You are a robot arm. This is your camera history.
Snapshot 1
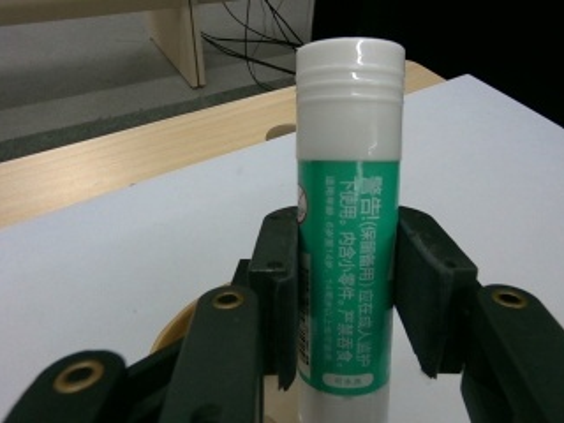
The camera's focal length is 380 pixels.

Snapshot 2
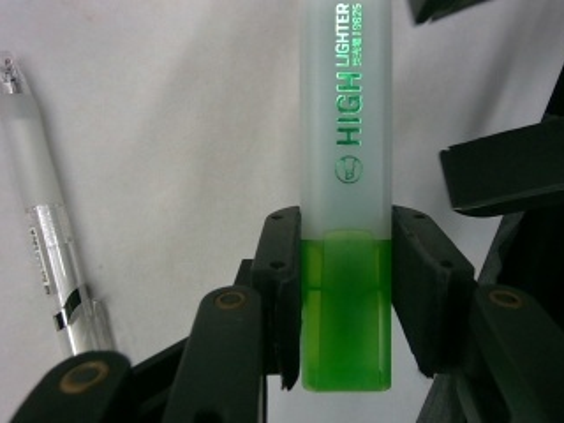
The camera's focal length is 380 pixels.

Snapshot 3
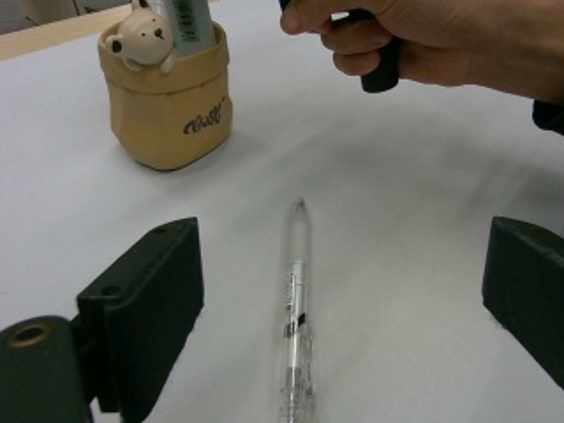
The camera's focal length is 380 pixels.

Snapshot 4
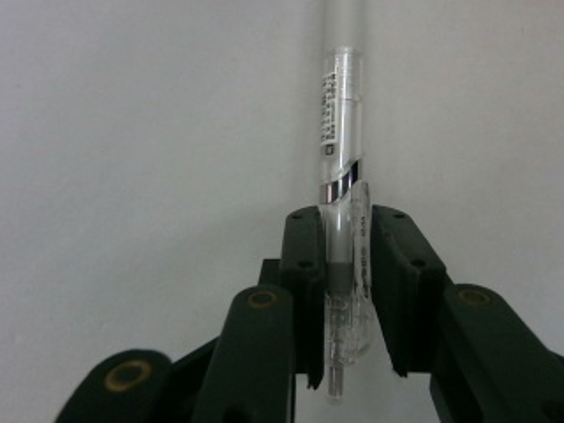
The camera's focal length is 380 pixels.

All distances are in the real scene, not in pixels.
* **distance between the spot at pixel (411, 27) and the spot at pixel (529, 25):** 3.9 cm.
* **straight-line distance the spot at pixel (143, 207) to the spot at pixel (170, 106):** 3.1 cm.
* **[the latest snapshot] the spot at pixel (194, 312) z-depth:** 11.5 cm.
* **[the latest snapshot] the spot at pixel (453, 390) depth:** 6.2 cm.
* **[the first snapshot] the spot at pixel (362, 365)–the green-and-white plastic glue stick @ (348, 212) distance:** 3.4 cm.
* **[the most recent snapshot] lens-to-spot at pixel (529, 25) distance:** 11.6 cm.
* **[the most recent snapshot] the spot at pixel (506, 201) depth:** 11.4 cm.
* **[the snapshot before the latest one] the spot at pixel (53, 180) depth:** 26.1 cm.
